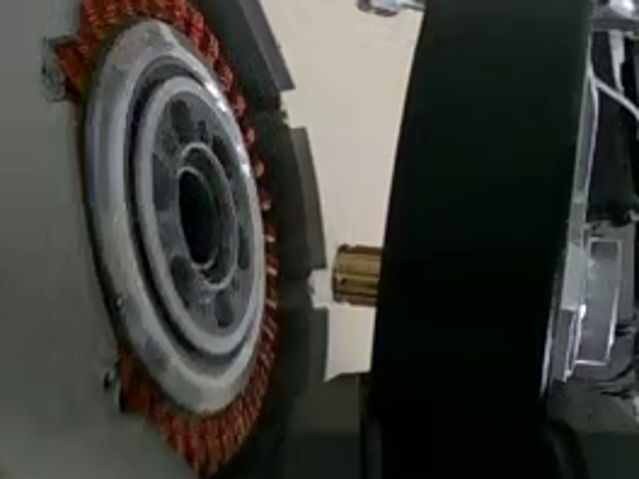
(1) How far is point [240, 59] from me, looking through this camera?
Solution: 18.6 centimeters
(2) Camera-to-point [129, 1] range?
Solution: 14.7 centimeters
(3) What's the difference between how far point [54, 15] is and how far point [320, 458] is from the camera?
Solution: 4.8 centimeters
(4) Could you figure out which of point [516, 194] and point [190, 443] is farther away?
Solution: point [190, 443]
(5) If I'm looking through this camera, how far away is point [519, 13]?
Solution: 9.1 centimeters
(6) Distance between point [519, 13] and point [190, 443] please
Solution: 8.1 centimeters
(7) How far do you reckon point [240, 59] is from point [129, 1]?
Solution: 4.2 centimeters
